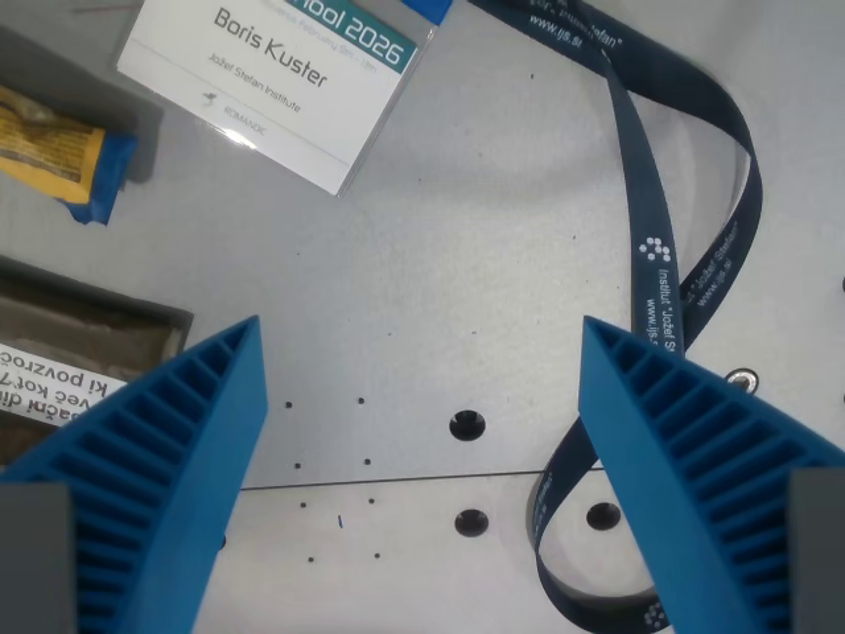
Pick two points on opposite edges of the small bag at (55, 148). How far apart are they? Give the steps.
Real size ≈ 3.1 cm
Endpoints: (39, 189), (68, 118)
Size in the image = √((68 − 39)² + (189 − 118)²) = 77 px
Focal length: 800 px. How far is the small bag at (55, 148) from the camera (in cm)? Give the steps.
Distance from the camera = focal length × real size ÷ size in the image = 800 × 3.1 ÷ 77 = 32.2 cm
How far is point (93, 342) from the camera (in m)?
0.370
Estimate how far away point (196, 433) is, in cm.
11.7
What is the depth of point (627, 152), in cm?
33.8
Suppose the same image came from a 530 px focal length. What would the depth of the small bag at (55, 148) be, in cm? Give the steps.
Distance from the camera = focal length × real size ÷ size in the image = 530 × 3.1 ÷ 77 = 21.3 cm
